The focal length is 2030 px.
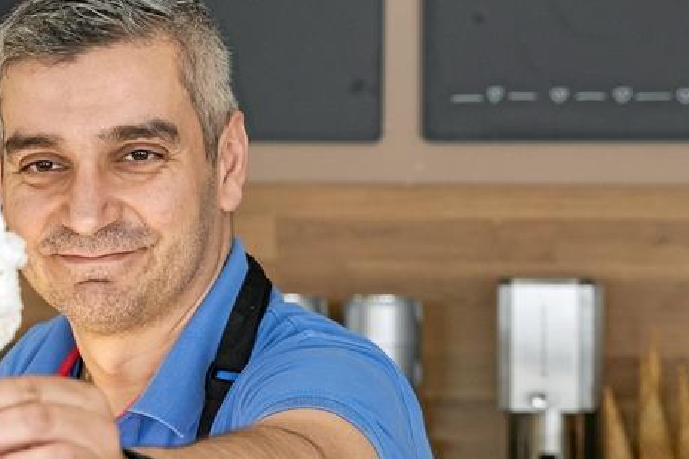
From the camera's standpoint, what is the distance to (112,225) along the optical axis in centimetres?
169

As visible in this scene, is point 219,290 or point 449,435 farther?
point 449,435

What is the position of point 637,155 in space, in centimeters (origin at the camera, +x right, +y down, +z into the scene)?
(44, -11, 307)

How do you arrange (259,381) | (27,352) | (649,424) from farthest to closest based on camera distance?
(649,424) → (27,352) → (259,381)

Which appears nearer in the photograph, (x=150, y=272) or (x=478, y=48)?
(x=150, y=272)

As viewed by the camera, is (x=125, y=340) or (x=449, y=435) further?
(x=449, y=435)

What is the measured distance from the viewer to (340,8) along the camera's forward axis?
3114mm

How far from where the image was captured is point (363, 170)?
10.2ft

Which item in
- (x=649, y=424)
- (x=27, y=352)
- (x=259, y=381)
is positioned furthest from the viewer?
(x=649, y=424)

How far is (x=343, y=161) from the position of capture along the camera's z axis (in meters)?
3.12

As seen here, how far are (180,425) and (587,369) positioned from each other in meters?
1.34

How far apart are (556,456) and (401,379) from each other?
1371 mm

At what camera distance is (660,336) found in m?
3.10

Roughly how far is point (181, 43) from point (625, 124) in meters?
1.44

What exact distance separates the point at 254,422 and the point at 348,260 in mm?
1653

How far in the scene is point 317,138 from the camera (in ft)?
10.2

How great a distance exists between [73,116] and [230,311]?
214 mm

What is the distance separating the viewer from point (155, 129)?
1.71 metres

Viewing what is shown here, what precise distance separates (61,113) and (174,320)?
202 millimetres

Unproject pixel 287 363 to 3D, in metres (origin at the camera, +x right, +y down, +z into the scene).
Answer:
(-0.04, 0.10, 1.57)

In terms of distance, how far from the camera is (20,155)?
1734mm

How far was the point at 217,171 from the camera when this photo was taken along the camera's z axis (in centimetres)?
179

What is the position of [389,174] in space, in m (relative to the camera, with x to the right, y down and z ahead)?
(0.07, -0.08, 3.12)
